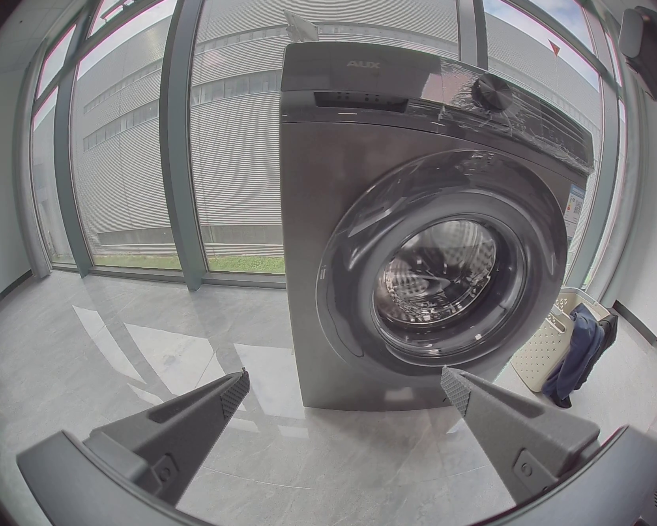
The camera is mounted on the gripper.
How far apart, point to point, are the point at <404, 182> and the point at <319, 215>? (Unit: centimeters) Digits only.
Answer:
12.7
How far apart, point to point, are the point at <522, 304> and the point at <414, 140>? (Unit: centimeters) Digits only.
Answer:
36.7
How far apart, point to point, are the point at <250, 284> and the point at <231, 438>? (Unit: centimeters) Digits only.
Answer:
84.7
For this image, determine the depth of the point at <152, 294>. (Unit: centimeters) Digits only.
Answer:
107.8
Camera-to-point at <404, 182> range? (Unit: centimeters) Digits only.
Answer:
23.5
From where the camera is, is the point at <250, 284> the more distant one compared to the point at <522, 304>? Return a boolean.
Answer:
True
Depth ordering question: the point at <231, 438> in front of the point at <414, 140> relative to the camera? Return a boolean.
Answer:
False
